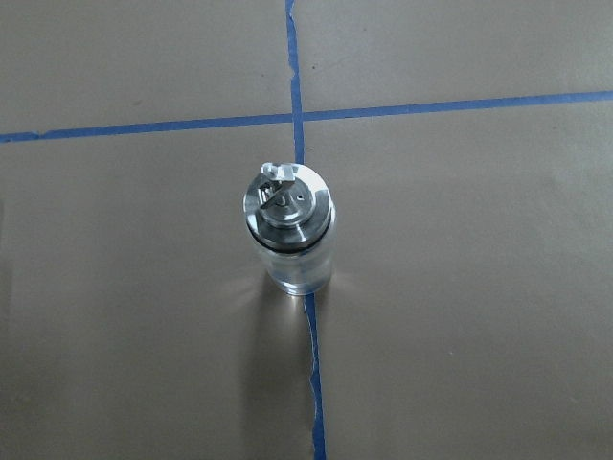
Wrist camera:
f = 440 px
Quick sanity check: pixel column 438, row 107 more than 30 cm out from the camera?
Yes.

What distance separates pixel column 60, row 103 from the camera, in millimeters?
464 mm, roughly.

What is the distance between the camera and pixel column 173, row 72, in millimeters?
Estimated at 474 mm.

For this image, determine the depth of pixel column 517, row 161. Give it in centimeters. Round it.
The depth is 44 cm.

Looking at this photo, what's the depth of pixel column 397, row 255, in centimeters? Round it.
42 cm, roughly.

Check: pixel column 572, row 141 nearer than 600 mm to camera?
Yes.

